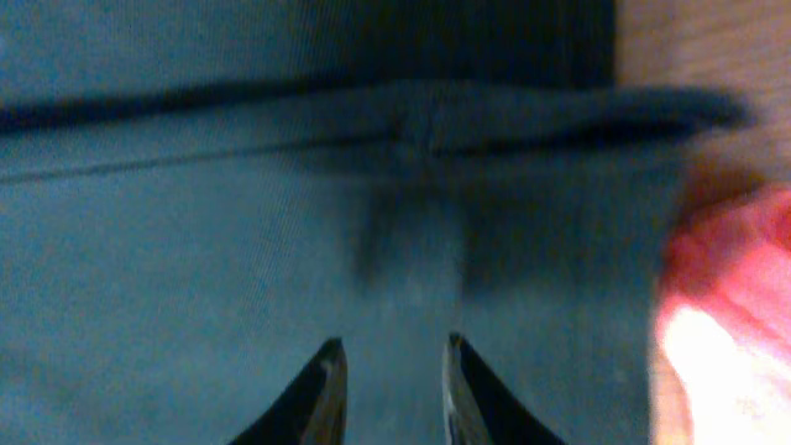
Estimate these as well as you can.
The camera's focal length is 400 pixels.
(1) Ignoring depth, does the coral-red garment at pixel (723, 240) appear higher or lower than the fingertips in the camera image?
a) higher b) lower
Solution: a
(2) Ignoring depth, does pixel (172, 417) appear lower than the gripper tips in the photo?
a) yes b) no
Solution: a
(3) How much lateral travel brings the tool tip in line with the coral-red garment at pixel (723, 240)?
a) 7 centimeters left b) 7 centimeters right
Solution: b
